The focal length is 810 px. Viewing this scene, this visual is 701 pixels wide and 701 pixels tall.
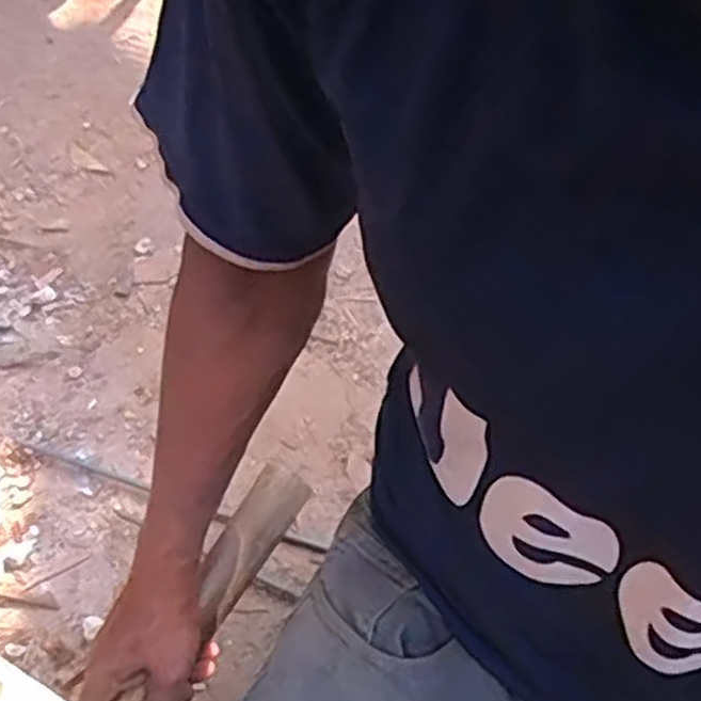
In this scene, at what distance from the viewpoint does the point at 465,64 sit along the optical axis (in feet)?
0.730

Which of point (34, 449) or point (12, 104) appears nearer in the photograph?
point (34, 449)

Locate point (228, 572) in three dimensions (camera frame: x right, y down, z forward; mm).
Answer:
(-87, 159, 561)

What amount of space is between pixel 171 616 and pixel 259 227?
0.838 feet

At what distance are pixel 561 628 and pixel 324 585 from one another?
0.513ft

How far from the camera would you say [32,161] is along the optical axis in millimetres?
1035

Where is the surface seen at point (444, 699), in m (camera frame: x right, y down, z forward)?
(0.049, 0.184, 0.422)

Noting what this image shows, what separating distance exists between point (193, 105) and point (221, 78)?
0.116ft

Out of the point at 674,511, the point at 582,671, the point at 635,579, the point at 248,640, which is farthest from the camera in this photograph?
the point at 248,640

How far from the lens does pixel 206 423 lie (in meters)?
0.483

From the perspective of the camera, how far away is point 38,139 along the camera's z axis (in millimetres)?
1052

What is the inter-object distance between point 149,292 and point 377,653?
611 millimetres

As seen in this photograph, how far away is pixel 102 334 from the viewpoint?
2.969 ft

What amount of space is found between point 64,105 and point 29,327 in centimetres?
35.5

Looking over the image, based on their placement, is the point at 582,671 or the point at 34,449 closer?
the point at 582,671

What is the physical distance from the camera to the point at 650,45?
19.0cm

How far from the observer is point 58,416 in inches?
32.88

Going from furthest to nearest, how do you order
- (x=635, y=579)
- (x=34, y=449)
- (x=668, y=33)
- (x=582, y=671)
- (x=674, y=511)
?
1. (x=34, y=449)
2. (x=582, y=671)
3. (x=635, y=579)
4. (x=674, y=511)
5. (x=668, y=33)

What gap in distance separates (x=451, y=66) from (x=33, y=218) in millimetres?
880

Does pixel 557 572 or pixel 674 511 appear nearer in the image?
pixel 674 511

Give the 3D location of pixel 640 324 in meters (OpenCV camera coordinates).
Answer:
(0.070, -0.005, 0.217)

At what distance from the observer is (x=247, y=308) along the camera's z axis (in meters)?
0.467

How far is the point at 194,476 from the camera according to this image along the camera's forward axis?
0.487 m
